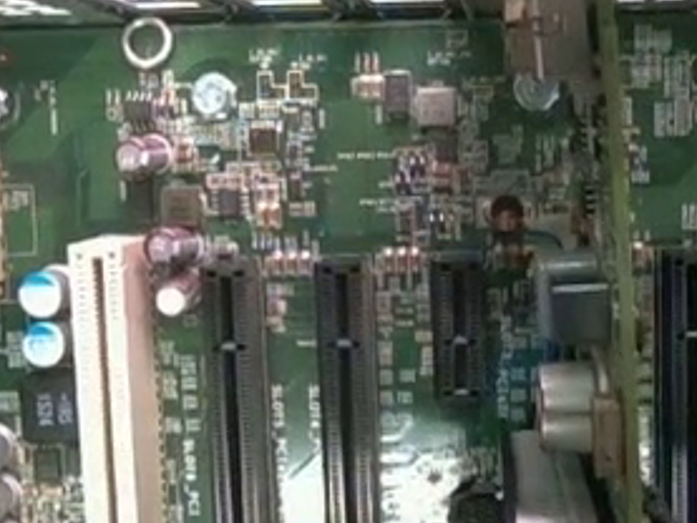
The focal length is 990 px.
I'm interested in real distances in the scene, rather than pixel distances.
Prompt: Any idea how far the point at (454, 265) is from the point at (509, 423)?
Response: It's about 32 millimetres.

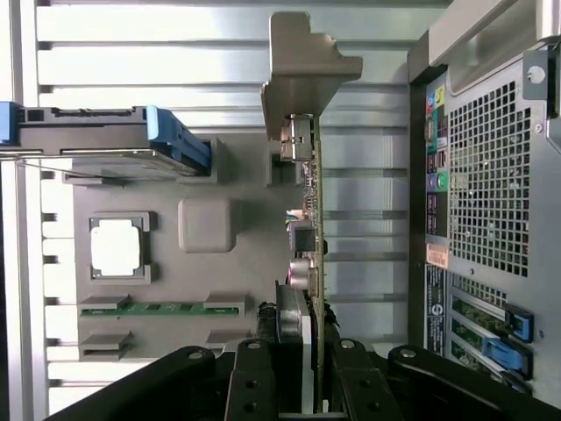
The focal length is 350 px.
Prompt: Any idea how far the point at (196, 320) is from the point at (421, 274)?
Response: It's about 210 millimetres.

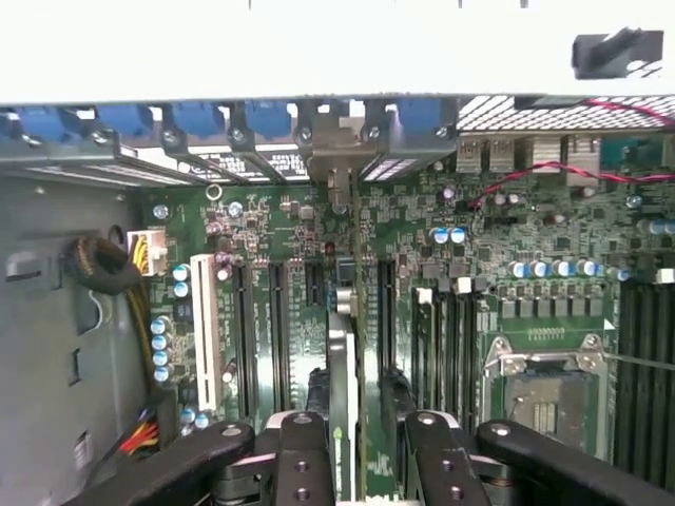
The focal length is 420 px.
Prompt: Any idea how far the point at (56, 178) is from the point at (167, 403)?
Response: It's about 131 millimetres.

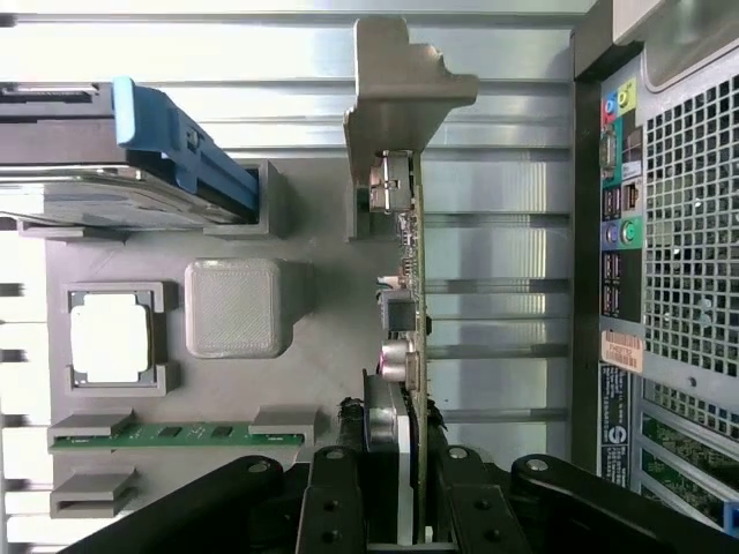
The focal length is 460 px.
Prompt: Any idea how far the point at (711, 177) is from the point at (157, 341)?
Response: It's about 279 millimetres.

